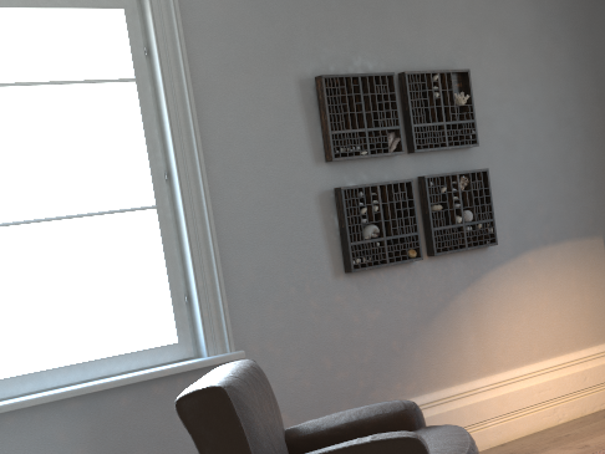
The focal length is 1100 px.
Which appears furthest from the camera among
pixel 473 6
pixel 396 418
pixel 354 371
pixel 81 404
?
pixel 473 6

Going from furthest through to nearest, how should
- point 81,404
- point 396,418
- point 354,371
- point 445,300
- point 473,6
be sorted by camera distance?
1. point 473,6
2. point 445,300
3. point 354,371
4. point 81,404
5. point 396,418

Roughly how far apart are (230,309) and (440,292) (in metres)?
1.27

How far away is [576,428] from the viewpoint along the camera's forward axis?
583 centimetres

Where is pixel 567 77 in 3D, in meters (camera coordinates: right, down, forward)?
(1.55, -0.87, 6.45)

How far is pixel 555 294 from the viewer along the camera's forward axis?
6.18 meters

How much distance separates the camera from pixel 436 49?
19.2 feet

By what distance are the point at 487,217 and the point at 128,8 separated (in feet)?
7.21

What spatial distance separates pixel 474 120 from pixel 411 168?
50cm

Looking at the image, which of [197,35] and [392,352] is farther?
[392,352]

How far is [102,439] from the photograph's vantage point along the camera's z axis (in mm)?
4494

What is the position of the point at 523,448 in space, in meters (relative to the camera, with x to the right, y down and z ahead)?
(1.12, 1.12, 5.55)

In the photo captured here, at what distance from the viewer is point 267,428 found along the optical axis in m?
3.69

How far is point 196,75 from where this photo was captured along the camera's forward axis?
4.96 metres

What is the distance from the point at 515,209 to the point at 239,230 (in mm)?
1821

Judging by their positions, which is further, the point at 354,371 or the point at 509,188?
the point at 509,188

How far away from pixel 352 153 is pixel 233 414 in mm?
2195

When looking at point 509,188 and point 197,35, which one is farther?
point 509,188

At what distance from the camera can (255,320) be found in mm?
4994

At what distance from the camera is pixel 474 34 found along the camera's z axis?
6036mm

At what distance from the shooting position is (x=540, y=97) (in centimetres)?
630

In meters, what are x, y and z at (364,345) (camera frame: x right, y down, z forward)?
(0.30, 0.57, 5.34)

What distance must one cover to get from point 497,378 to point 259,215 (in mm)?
1676
